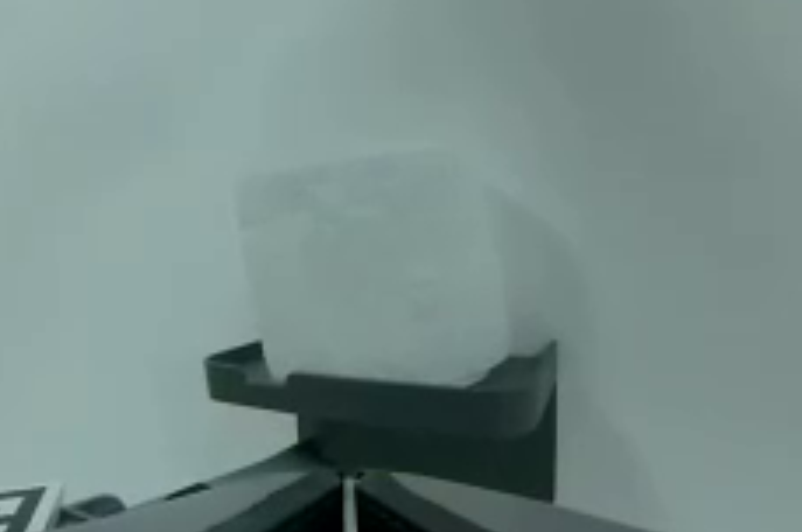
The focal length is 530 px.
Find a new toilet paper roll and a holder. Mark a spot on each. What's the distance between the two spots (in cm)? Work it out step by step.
New toilet paper roll: pixel (369, 264), depth ≈ 22.0 cm
Holder: pixel (404, 404), depth ≈ 20.9 cm
Gap across the image ≈ 5.9 cm
Depth gap = 22.0 - 20.9 = 1.1 cm
Total distance = sqrt(gap across the image^2 + depth gap^2) = sqrt(5.9^2 + 1.1^2) = 6.0 cm
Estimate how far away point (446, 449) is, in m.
0.282
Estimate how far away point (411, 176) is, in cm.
22.3
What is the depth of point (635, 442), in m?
0.243
